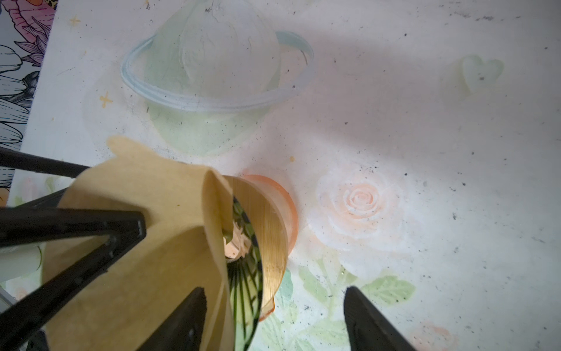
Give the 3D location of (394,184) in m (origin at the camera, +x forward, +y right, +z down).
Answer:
(0.208, 0.126, -0.001)

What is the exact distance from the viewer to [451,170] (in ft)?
0.644

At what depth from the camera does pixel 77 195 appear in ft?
0.302

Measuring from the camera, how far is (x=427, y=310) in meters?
0.202

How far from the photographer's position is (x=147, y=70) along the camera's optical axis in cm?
28.0

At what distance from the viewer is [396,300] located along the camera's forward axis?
208 mm

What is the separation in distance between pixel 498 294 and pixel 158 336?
0.287 metres

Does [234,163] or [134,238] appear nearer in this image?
[134,238]

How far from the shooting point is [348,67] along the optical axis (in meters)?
0.218

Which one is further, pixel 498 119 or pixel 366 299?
pixel 498 119

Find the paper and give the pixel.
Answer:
[136, 197]

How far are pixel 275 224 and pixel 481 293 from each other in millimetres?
222

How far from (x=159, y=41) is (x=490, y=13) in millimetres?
380

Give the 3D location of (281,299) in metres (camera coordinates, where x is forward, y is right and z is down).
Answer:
(0.237, 0.007, 0.128)

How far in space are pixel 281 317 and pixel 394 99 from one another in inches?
10.41

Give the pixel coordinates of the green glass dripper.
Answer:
(247, 283)

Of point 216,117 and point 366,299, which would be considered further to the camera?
point 216,117

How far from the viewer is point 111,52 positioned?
295 mm

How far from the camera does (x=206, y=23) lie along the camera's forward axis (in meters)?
0.258
